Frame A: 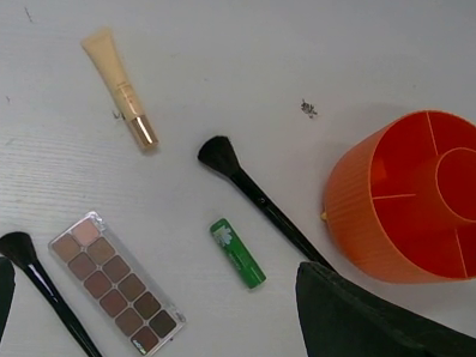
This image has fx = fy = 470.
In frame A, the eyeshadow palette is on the left.
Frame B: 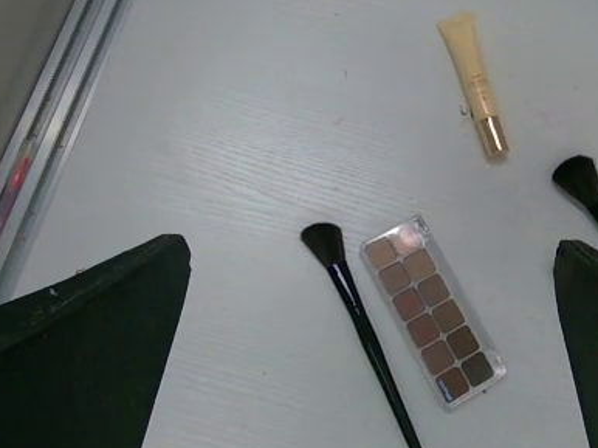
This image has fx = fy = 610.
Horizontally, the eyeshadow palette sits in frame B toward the right.
